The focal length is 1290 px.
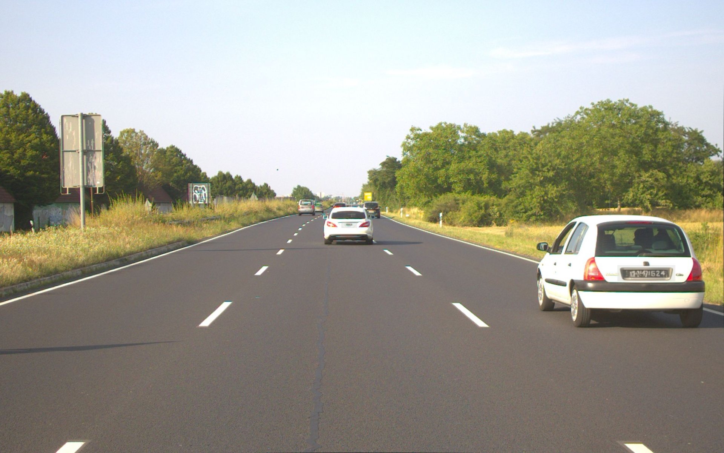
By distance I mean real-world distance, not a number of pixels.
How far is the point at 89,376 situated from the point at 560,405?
4364 millimetres

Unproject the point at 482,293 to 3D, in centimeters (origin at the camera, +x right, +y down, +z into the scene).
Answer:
(215, 124, 2266)

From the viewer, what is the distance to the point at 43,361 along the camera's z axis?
1280cm

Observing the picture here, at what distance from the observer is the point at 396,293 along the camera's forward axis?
22.7 metres

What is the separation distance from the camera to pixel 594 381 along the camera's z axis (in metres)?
11.3

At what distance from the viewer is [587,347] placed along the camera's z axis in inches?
558

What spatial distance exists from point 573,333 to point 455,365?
11.8ft

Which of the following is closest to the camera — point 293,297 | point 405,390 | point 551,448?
point 551,448

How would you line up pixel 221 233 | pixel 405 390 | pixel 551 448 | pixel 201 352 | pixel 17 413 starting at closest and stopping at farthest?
pixel 551 448 → pixel 17 413 → pixel 405 390 → pixel 201 352 → pixel 221 233

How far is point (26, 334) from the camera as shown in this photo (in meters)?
15.2

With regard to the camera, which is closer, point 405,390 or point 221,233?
point 405,390

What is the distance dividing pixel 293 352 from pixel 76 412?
4.40m

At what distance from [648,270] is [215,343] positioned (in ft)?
16.6

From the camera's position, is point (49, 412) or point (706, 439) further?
point (49, 412)

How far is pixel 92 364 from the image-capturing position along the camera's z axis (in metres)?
12.5

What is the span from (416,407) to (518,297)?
11807 millimetres

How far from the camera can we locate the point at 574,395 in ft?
34.5

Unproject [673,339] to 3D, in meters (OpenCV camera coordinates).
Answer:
(3.66, 1.37, 15.08)

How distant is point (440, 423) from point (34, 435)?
2.78m

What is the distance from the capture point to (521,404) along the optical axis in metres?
10.1

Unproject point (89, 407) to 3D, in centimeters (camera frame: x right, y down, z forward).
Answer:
(-205, 140, 983)

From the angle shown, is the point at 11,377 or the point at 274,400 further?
the point at 11,377

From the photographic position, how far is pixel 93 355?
13.2m
